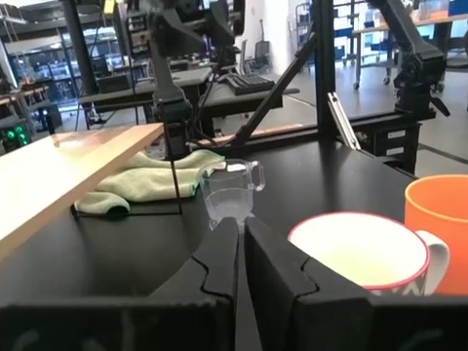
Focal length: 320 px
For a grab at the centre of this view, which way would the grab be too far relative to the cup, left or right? left
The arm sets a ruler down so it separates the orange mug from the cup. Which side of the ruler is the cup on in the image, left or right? left
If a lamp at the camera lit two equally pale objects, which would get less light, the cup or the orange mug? the orange mug
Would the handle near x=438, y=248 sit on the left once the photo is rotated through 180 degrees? yes
